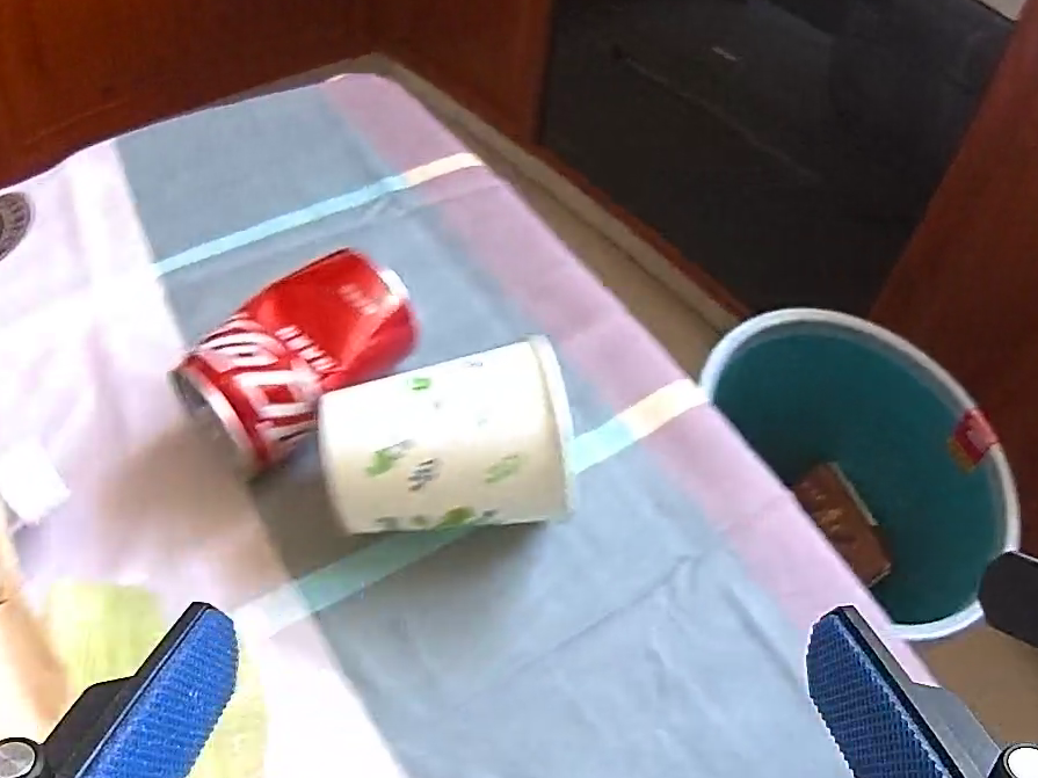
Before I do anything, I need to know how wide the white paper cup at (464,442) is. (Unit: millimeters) 56 mm
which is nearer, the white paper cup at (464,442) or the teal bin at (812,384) the white paper cup
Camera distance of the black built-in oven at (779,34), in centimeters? 66.0 cm
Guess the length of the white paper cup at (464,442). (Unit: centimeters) 8.4 cm
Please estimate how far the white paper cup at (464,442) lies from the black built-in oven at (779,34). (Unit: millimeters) 677 mm
